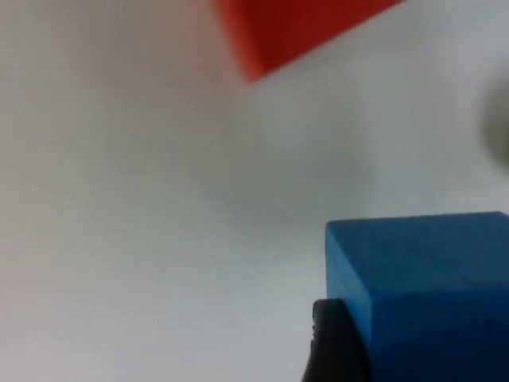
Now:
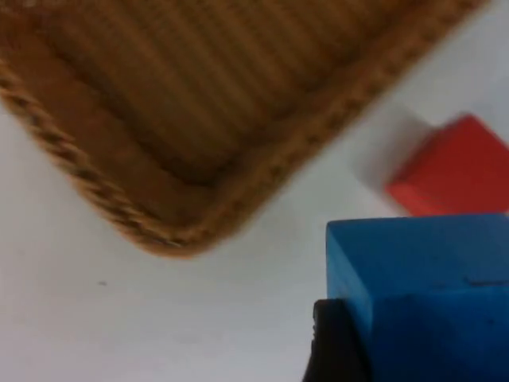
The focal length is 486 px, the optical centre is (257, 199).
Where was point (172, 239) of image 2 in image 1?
out of view
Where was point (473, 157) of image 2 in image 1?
out of view
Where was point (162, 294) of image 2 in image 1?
out of view
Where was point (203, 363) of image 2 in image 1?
out of view
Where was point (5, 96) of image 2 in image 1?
out of view
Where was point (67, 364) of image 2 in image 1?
out of view
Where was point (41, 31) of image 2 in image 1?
out of view
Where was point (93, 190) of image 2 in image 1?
out of view
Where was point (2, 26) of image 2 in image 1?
out of view
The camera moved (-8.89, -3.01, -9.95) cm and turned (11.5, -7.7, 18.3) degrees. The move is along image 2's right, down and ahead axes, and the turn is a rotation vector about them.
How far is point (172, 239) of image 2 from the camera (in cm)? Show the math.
Match in image 1: out of view, so can't triangulate
Depth by eye: about 22.4 cm
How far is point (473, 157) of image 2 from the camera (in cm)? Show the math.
Match in image 1: out of view, so can't triangulate
Depth by eye: about 24.0 cm
